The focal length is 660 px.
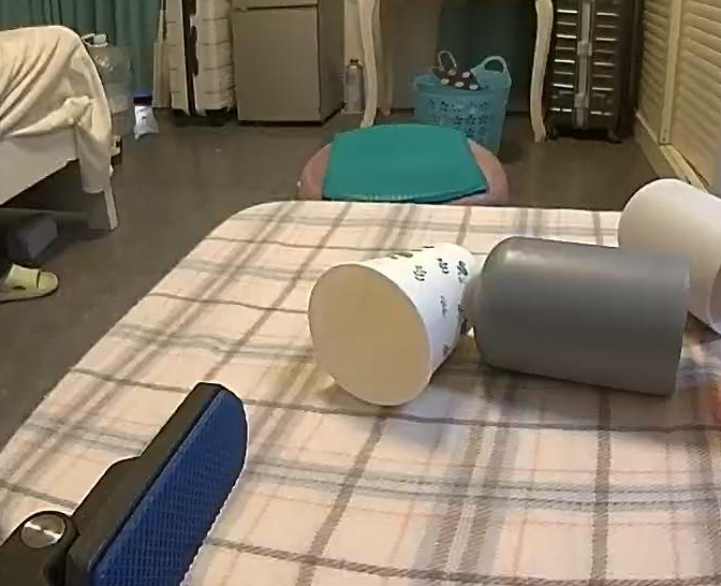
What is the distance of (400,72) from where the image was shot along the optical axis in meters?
2.722

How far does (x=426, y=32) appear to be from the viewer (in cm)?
260.8

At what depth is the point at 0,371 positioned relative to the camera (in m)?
1.217

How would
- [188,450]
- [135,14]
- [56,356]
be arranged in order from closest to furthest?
[188,450] < [56,356] < [135,14]

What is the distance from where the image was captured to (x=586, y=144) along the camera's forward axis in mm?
2392

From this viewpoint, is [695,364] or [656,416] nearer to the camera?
[656,416]

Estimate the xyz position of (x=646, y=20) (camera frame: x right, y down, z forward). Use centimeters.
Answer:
(107.8, -104.5, 221.2)

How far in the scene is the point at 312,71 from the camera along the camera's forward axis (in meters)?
2.661

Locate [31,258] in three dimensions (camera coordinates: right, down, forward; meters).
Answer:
(-0.914, -0.066, 1.661)

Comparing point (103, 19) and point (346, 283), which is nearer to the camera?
point (346, 283)

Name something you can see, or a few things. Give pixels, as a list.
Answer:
- white cup (695, 251)

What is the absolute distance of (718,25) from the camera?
4.479 feet

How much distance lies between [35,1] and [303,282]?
12.110ft

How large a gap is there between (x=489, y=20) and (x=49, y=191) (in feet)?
5.925

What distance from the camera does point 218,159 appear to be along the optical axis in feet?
8.000

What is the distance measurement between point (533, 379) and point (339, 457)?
10.8cm

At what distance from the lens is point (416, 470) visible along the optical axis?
0.913 feet

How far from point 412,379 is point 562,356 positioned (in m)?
0.070
